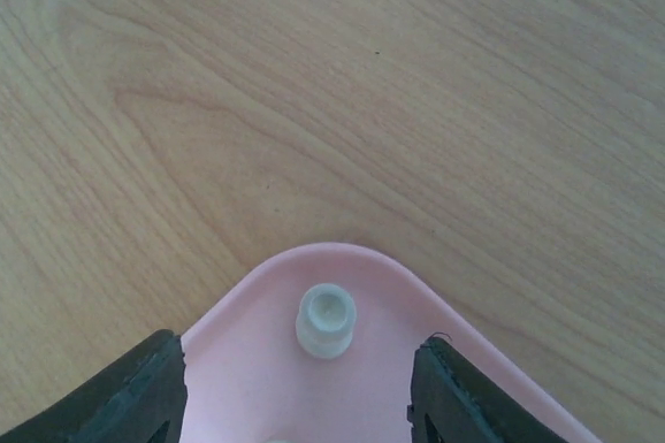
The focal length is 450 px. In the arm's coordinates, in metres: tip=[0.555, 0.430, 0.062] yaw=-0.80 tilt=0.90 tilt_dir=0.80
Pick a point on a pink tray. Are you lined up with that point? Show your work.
Pink tray: at (259, 390)
Spot straight below the gripper: (307, 374)
Gap right in the image ≈ -0.013 m
Gap up in the image ≈ -0.005 m
Image right, in the arm's axes = (cos(yaw), sin(yaw)) = (cos(-0.80), sin(-0.80)) = (0.697, -0.717)
Image up, in the arm's axes = (-sin(yaw), cos(yaw)) = (0.717, 0.697)
Move = gap right * image right + gap up * image up = -0.013 * (0.697, -0.717) + (-0.005) * (0.717, 0.697) = (-0.013, 0.006) m
New position = tip + move = (0.555, 0.430) + (-0.013, 0.006) = (0.542, 0.436) m
Distance to move = sqrt((-0.013)^2 + 0.006^2) = 0.014 m
Lined up (within 0.02 m)? 0.014 < 0.02, so yes
